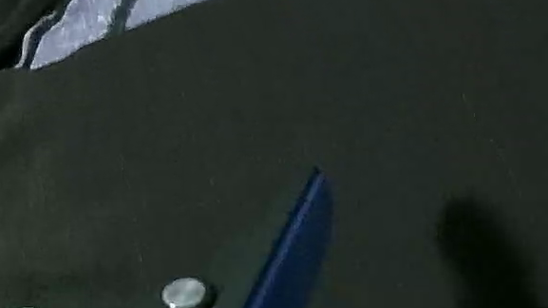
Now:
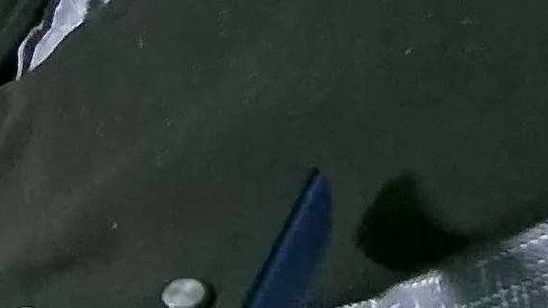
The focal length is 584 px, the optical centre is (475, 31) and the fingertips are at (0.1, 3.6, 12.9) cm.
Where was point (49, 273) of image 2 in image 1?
[48, 272]
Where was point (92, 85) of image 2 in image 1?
[115, 103]
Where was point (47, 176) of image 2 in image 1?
[53, 180]
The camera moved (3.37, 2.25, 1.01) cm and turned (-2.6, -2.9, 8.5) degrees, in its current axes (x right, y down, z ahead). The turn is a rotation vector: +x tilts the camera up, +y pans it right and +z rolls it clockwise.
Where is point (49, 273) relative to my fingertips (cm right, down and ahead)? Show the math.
Same point in image 1: (48, 272)
Lens distortion: too large to triangulate
Estimated depth ≈ 22.0 cm
Right of the camera ≈ -21.7 cm
Down from the camera ≈ 12.3 cm
From the fingertips = (right, down, depth) - fingertips = (-21.7, 12.3, 22.0) - (0.1, 3.6, 12.9) = (-21.8, 8.7, 9.1) cm
Between the fingers? no
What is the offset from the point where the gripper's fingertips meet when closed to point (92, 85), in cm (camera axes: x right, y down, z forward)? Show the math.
Same point in image 1: (115, 103)
Lens distortion: too large to triangulate
Estimated depth ≈ 24.5 cm
Right of the camera ≈ -19.1 cm
Down from the camera ≈ 2.7 cm
From the fingertips = (right, down, depth) - fingertips = (-19.1, 2.7, 24.5) - (0.1, 3.6, 12.9) = (-19.2, -0.9, 11.6) cm
Between the fingers? no
